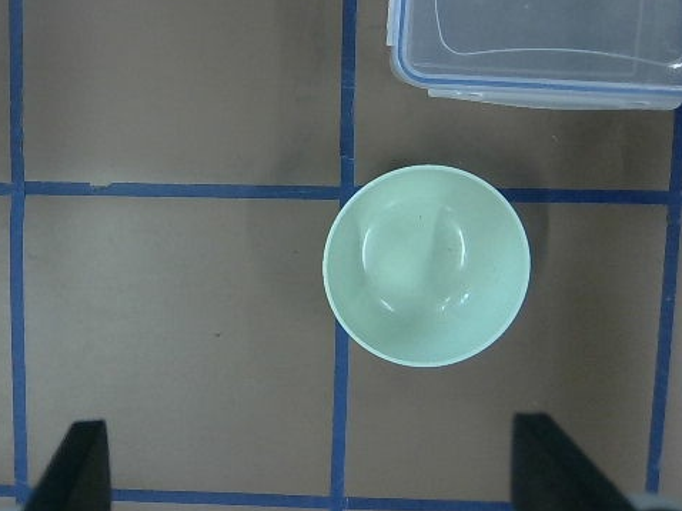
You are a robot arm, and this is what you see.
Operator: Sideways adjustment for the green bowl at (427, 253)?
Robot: Right by 4.3 inches.
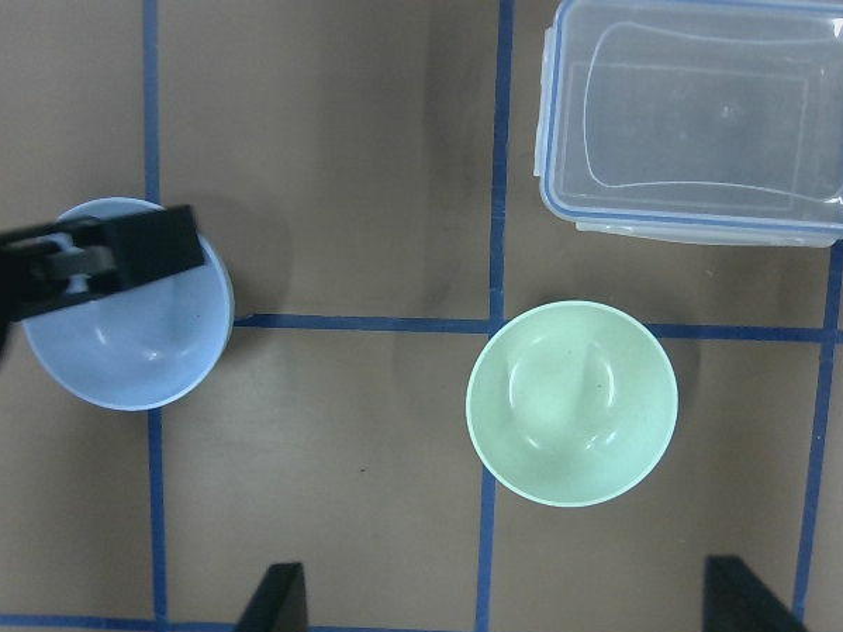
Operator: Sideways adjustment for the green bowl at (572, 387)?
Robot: Right by 2.8 inches.
